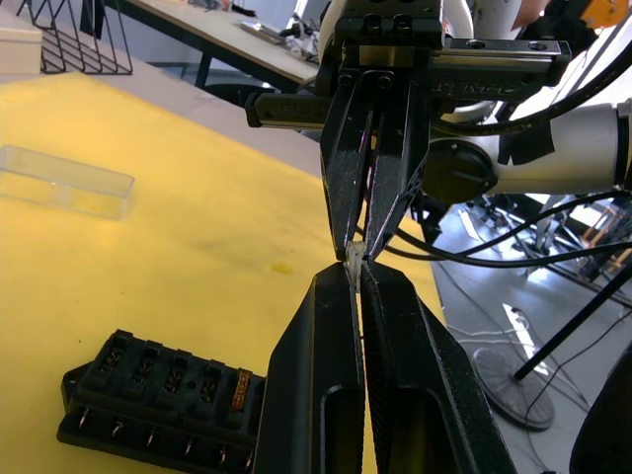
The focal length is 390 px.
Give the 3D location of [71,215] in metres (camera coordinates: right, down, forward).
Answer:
(-0.178, -0.016, 0.286)

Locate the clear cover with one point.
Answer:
(60,180)

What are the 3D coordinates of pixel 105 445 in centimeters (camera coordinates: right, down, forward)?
(-9.0, 9.0, 16.7)

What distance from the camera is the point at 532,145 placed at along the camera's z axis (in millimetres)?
280

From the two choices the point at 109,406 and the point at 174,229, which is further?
the point at 174,229

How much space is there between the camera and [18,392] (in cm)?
17.8

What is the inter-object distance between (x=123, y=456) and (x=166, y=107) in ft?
1.708

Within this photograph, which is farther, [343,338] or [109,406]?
[109,406]

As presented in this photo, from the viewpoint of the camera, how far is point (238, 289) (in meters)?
0.294

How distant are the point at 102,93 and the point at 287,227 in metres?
0.306

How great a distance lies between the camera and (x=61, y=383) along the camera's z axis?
7.20 inches

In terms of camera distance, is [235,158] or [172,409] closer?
[172,409]

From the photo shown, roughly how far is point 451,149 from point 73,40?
650 millimetres

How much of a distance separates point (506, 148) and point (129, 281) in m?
0.283

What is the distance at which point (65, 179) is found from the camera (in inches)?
11.05

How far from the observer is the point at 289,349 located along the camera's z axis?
0.217 feet

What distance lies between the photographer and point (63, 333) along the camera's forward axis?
210 mm

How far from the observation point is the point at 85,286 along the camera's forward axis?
0.784ft
